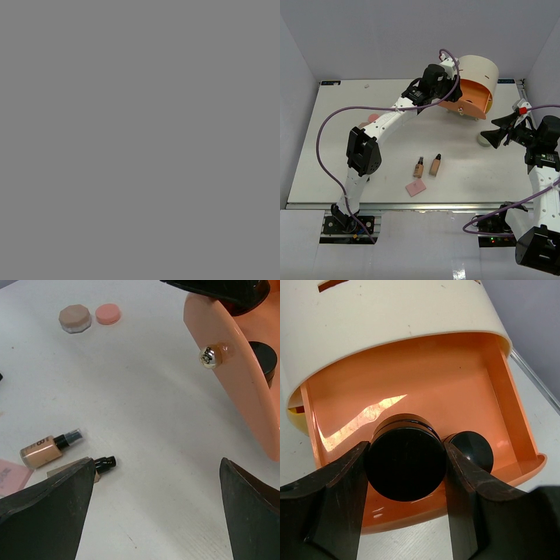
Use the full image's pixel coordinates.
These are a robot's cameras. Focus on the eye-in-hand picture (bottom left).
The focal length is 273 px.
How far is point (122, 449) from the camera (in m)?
0.44
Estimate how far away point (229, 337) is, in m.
0.22
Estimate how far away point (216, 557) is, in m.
0.35
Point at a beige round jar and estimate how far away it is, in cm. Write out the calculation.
Pixel: (75, 318)
Opposite edges: (61, 325), (89, 312)
Span in pixels = sqrt((89 - 61)^2 + (325 - 312)^2) = 31 px
Real span ≈ 6.8 cm
Depth = focal length * real span / span in pixels = 273 * 6.8 / 31 = 59.9 cm
